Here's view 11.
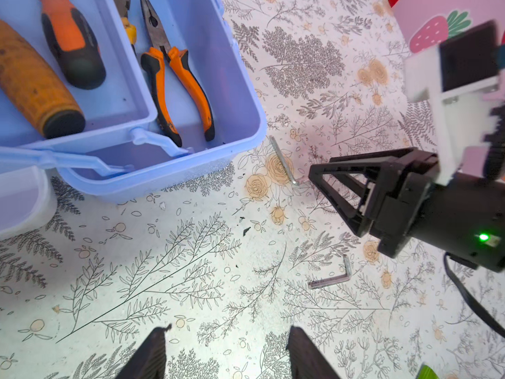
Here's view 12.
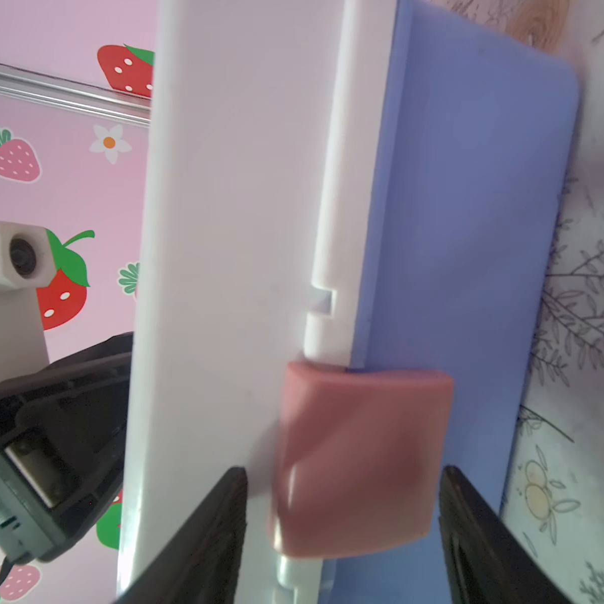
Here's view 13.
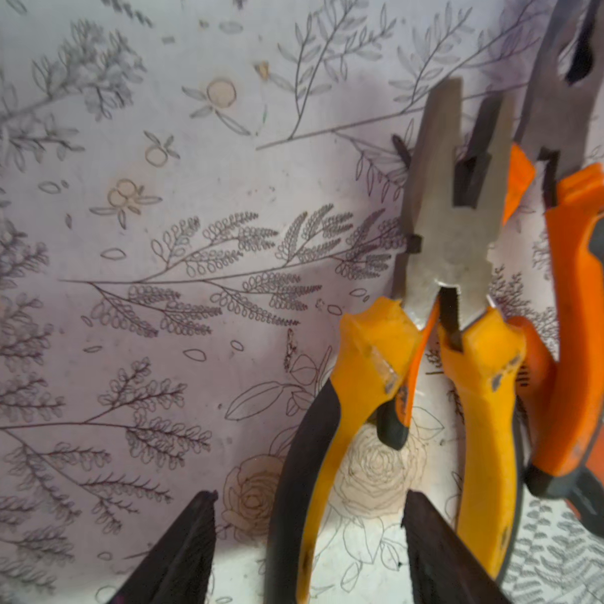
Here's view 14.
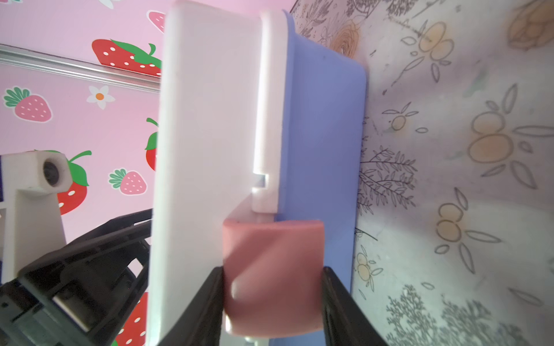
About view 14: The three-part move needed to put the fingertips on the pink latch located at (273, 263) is 0.1 cm to the right, 1.6 cm up and 0.5 cm back.
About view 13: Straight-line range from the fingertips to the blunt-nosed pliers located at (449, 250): 7.7 cm.
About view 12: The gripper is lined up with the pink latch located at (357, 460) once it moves 0.5 cm to the right and 1.0 cm up.
